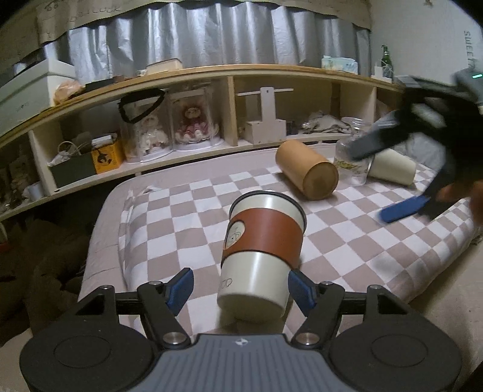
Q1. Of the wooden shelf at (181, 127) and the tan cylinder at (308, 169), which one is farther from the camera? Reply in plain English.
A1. Comparing the wooden shelf at (181, 127) and the tan cylinder at (308, 169), the more distant object is the wooden shelf.

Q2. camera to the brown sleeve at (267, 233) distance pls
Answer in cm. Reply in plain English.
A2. The distance from the camera to the brown sleeve at (267, 233) is 17.7 cm.

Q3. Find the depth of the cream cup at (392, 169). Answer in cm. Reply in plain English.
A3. The z-distance from the camera to the cream cup at (392, 169) is 36.6 cm.

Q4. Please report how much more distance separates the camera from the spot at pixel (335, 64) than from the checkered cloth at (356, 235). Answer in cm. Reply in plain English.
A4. The spot at pixel (335, 64) is farther from the camera than the checkered cloth at (356, 235) by 53.0 cm.

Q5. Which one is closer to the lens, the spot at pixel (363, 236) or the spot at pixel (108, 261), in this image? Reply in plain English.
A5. Out of the spot at pixel (363, 236) and the spot at pixel (108, 261), closest to the camera is the spot at pixel (363, 236).

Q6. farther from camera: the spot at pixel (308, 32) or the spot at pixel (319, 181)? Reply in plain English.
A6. When the spot at pixel (308, 32) and the spot at pixel (319, 181) are compared by camera distance, the farther is the spot at pixel (308, 32).

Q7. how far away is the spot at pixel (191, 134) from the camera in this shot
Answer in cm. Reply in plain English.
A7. Looking through the camera, the spot at pixel (191, 134) is about 73.3 cm away.

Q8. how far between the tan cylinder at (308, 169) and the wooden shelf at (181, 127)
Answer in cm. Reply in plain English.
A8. Taking depth into account, the tan cylinder at (308, 169) and the wooden shelf at (181, 127) are 58.1 cm apart.

